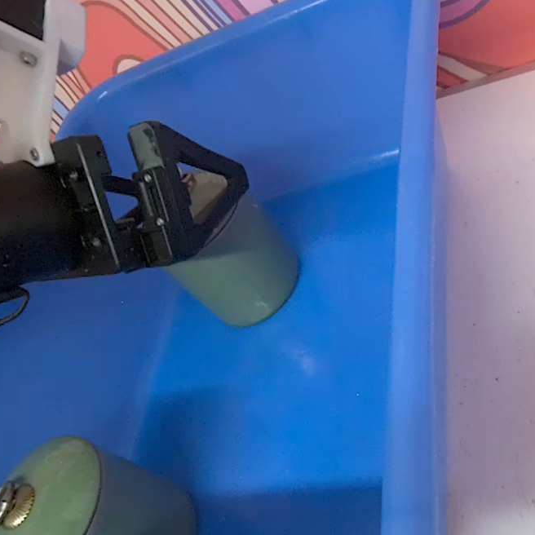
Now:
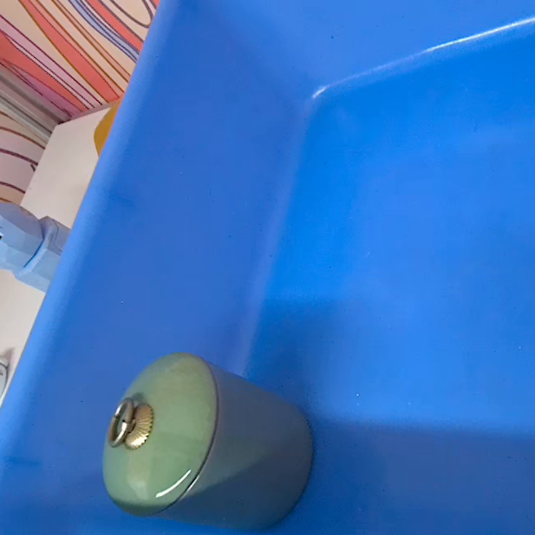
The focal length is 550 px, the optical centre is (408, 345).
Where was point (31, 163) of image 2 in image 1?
out of view
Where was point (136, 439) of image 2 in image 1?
[15, 519]
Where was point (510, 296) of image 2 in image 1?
[370, 370]
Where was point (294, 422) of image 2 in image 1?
[177, 501]
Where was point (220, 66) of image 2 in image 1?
hidden
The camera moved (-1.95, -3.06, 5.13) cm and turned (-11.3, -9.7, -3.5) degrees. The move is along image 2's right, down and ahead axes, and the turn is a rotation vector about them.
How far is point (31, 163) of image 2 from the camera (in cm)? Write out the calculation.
In image 1: out of view, so can't triangulate
Depth by eye ≈ 75.4 cm
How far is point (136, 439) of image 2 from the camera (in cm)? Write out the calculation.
In image 1: (15, 519)
Lens distortion: small, but non-square pixels can throw off triangulation
Depth by eye ≈ 27.4 cm
